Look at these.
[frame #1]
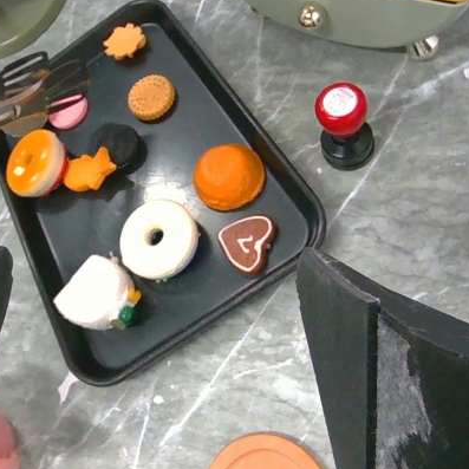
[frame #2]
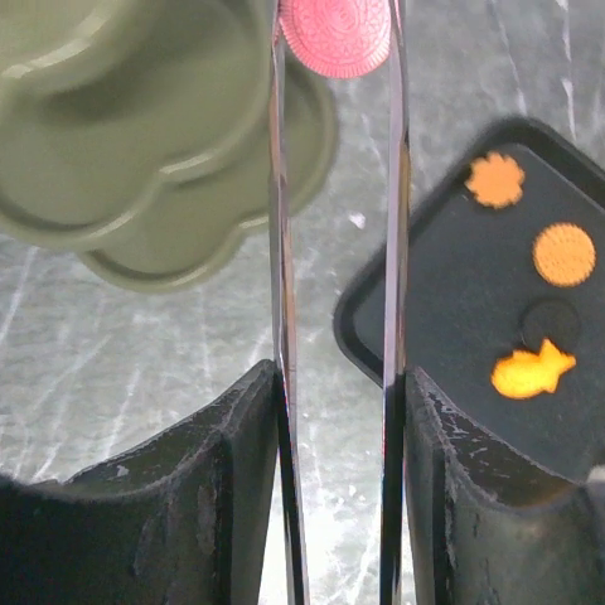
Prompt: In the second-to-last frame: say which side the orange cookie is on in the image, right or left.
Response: Left

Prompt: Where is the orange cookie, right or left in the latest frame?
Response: Right

